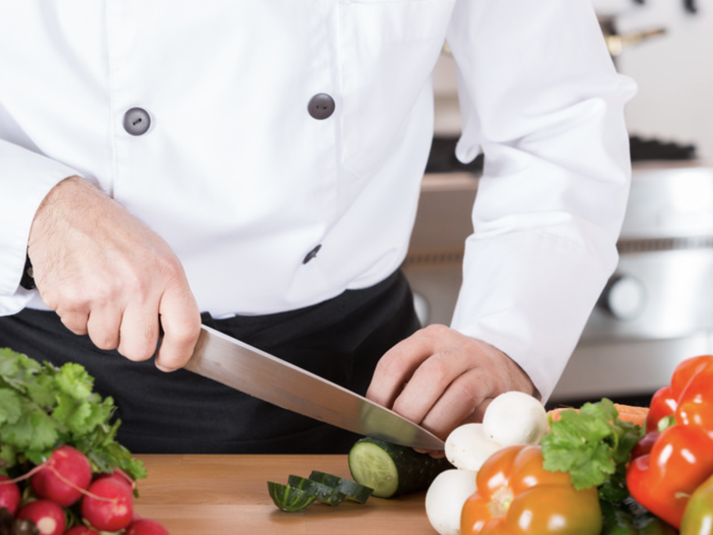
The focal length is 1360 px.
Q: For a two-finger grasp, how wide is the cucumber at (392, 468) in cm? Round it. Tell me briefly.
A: My estimate is 4 cm.
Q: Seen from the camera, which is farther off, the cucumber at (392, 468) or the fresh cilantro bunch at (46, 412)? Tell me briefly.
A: That would be the cucumber.
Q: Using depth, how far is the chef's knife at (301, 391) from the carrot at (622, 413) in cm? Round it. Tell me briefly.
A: ~25 cm
